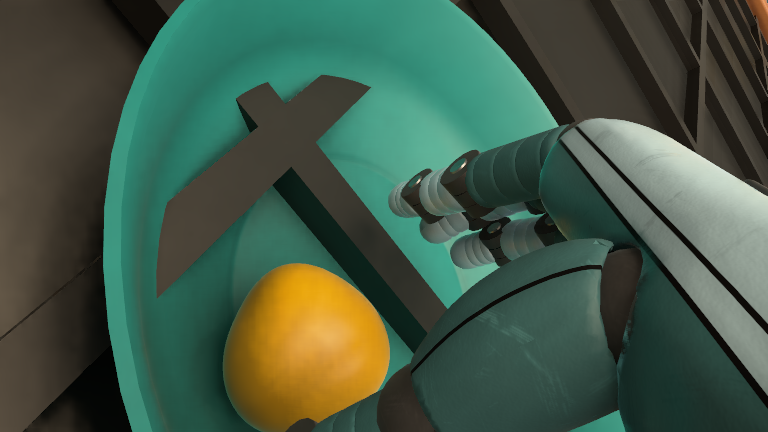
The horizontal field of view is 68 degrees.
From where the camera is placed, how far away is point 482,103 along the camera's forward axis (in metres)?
0.25

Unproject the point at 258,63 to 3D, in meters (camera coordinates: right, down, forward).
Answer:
(-0.040, -0.048, 0.182)

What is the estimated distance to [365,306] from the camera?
0.490ft

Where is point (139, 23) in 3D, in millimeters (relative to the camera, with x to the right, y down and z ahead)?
(-75, -59, 176)

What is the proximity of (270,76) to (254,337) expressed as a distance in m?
0.09

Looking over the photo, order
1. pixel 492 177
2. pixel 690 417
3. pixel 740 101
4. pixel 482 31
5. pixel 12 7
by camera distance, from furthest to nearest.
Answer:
pixel 740 101 > pixel 482 31 > pixel 12 7 > pixel 492 177 > pixel 690 417

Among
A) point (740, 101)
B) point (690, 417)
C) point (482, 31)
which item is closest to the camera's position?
point (690, 417)

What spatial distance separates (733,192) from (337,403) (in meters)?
0.10

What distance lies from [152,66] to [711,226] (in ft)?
0.34

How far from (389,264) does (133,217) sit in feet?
0.35

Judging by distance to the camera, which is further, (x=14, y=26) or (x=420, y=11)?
(x=420, y=11)

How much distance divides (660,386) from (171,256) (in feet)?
0.39

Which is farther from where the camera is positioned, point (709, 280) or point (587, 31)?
point (587, 31)

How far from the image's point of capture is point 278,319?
13.9 centimetres

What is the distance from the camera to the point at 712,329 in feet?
0.20

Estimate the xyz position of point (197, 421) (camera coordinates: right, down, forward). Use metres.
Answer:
(-0.045, 0.050, 0.140)

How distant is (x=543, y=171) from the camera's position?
0.11m

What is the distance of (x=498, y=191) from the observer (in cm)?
13.8

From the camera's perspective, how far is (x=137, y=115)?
0.364ft

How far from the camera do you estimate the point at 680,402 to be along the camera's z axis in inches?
2.42

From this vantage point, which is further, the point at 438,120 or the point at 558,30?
the point at 558,30

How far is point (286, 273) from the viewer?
0.15m
